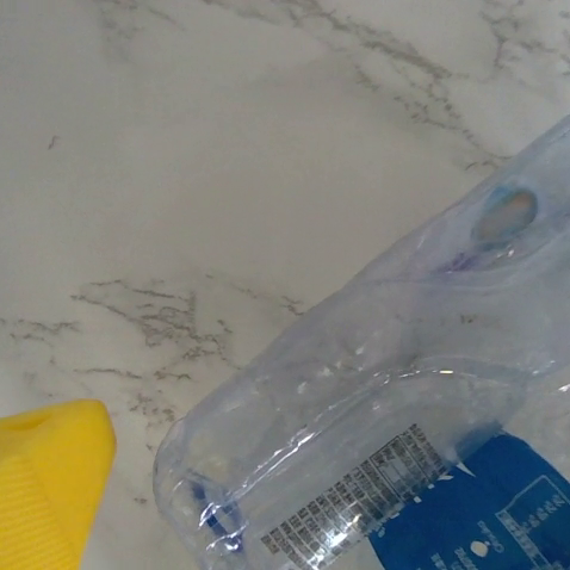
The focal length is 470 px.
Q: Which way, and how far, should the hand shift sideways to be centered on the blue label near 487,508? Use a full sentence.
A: The left/right gap between the gripper fingers and the blue label near 487,508 measures 3.2 centimetres to the right.
